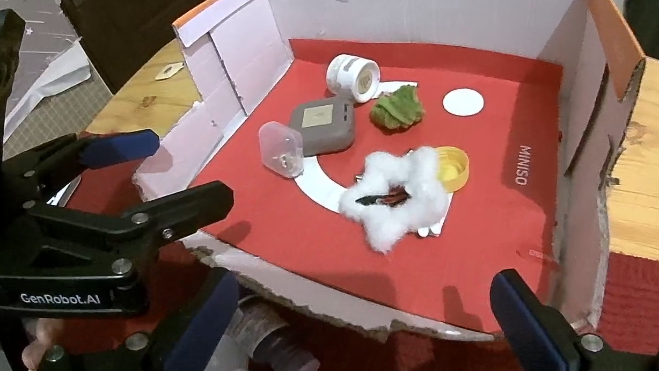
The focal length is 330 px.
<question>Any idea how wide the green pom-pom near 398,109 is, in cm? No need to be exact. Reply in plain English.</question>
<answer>From the image, the width of the green pom-pom near 398,109 is estimated at 4 cm.</answer>
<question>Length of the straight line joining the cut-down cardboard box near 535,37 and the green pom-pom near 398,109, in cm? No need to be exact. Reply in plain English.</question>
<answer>Straight-line distance, the cut-down cardboard box near 535,37 to the green pom-pom near 398,109: 12 cm.</answer>
